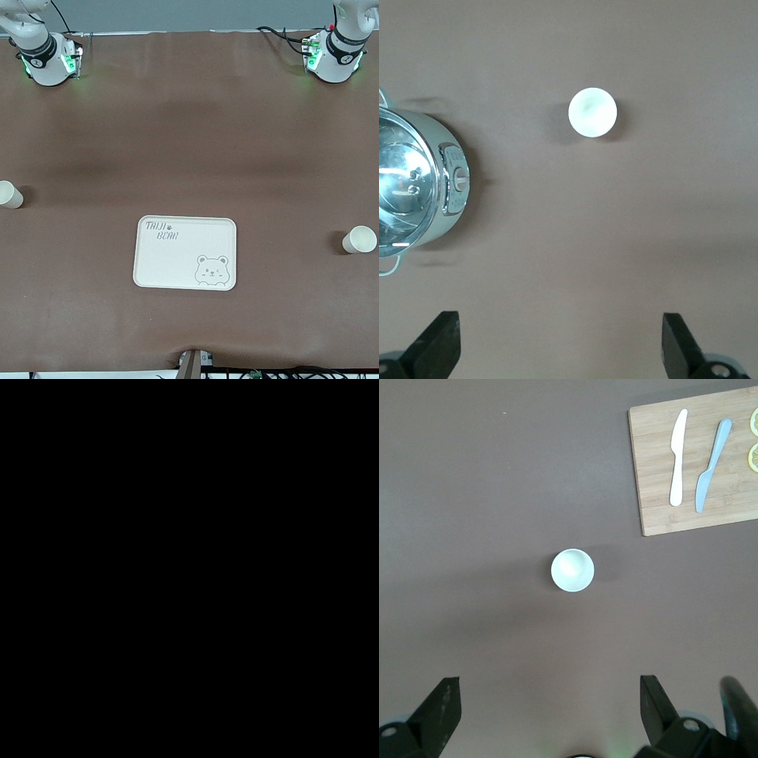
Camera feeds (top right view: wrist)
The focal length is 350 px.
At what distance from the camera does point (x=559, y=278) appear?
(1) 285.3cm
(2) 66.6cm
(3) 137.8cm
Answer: 2
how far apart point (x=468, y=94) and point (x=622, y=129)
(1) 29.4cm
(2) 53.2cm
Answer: 1
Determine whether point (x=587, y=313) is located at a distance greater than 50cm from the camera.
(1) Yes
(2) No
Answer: 1
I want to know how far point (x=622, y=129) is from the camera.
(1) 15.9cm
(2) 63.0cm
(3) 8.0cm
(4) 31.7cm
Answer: 2
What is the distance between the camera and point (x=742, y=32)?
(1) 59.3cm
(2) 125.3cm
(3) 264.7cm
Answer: 1
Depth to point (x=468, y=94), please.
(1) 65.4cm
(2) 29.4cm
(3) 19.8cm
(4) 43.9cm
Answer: 1
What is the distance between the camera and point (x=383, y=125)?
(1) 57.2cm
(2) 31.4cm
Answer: 1
